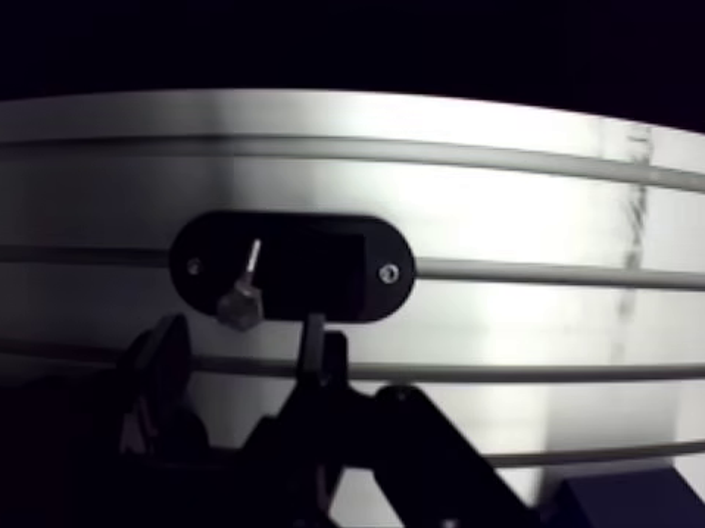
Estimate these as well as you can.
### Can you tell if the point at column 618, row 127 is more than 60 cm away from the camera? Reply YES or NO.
NO

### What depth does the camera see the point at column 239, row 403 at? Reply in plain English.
Maybe 25.8 cm.

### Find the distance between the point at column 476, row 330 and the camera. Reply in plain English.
I'd estimate 25.0 cm.

